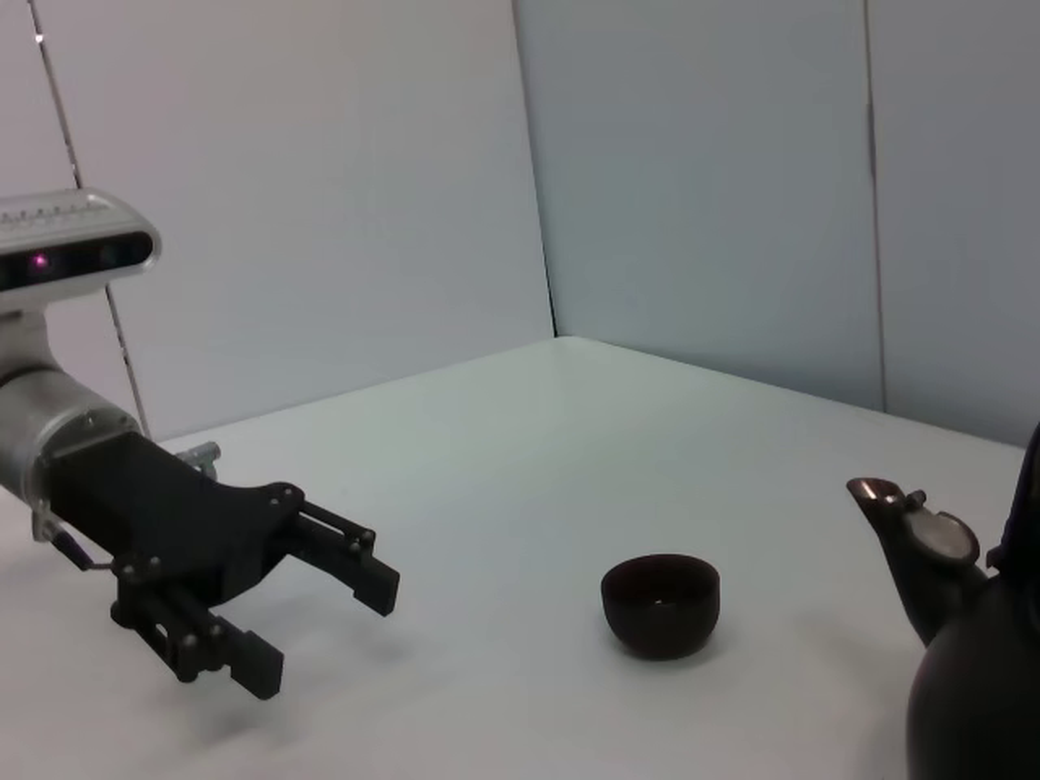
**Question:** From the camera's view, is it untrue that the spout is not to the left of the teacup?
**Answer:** No

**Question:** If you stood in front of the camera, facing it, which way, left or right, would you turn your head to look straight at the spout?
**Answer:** Left

